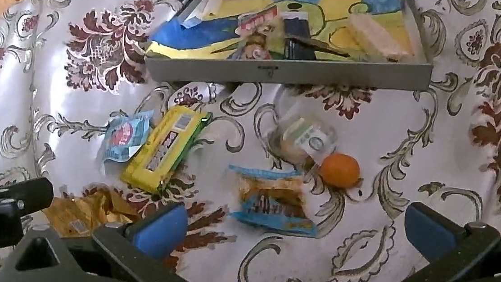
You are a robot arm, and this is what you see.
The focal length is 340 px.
<question>If the small orange fruit at (338,170) is dragged toward the yellow snack bar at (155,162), which side of the small orange fruit at (338,170) trails, left or right?
a) left
b) right</question>
<answer>b)</answer>
<question>If you walked around to the far side and faced the camera, would the yellow snack bar be on your right or left relative to the small orange fruit at (338,170)?
a) left
b) right</question>
<answer>b)</answer>
